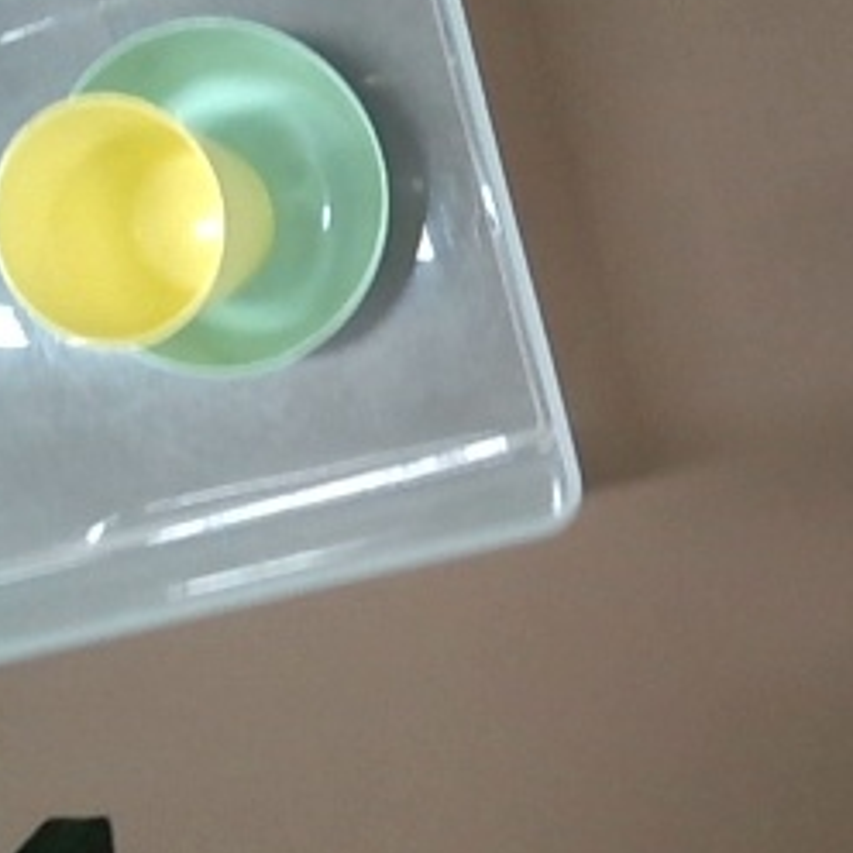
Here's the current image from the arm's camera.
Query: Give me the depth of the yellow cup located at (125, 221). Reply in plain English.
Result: The camera is separated from the yellow cup located at (125, 221) by 18.2 inches.
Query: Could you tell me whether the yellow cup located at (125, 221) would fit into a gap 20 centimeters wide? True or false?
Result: True.
